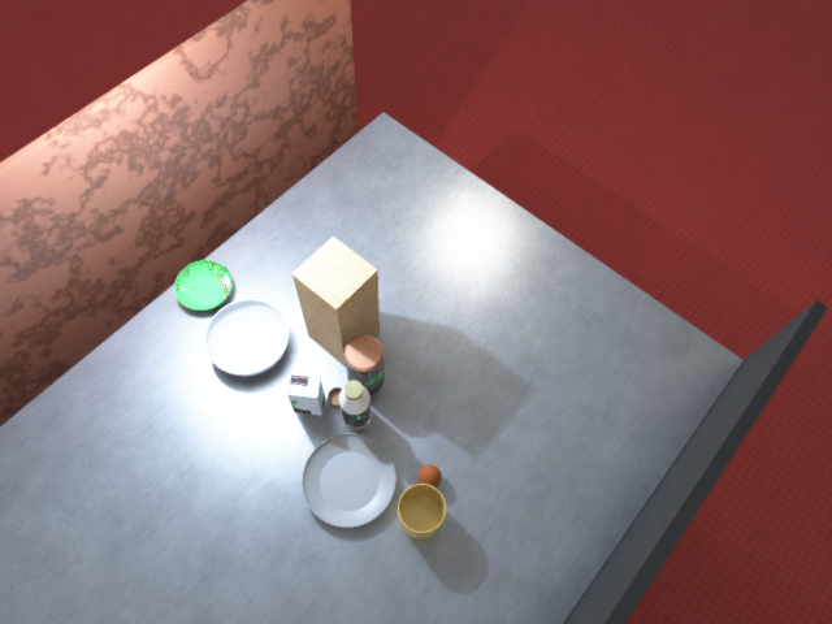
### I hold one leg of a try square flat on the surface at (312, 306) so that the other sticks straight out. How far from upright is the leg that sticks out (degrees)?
90°

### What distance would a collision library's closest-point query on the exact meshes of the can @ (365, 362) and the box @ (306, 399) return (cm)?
4.6cm

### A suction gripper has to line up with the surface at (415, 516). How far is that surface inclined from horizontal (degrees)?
0°

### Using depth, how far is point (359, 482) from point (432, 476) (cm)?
12.7cm

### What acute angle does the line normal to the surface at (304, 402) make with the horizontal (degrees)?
1°

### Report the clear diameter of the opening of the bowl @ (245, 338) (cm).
14.6cm

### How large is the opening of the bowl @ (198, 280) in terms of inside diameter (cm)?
10.5cm

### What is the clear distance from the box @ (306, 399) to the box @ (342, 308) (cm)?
6.5cm

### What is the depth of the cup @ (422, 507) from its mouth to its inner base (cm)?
6.8cm

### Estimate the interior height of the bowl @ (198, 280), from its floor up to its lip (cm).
2.4cm

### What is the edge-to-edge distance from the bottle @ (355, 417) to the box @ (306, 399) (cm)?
3.6cm

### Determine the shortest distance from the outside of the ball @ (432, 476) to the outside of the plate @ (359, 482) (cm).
3.7cm

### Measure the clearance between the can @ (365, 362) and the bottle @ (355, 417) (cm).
1.4cm

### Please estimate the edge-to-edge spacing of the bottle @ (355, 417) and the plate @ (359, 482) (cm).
1.3cm

